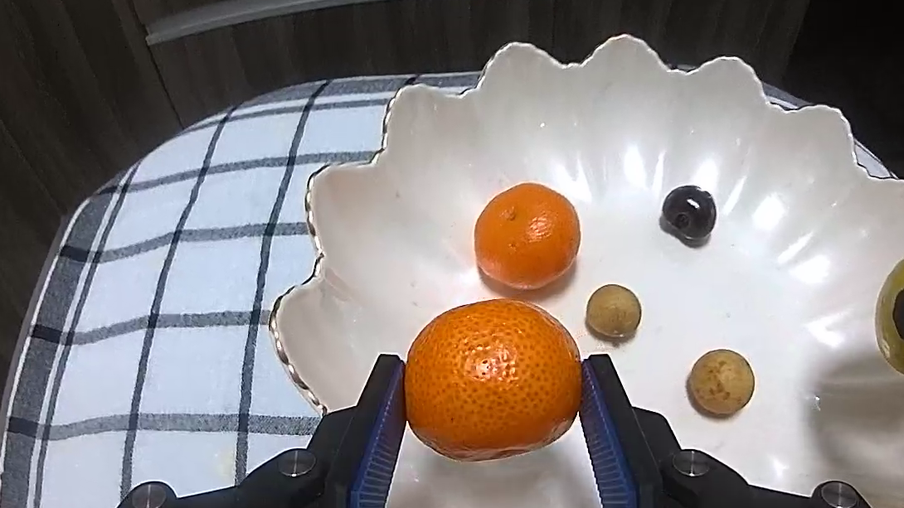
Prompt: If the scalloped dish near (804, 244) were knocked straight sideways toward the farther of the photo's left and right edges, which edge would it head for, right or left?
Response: Left.

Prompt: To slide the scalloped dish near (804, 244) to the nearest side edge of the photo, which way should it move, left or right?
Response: Right.

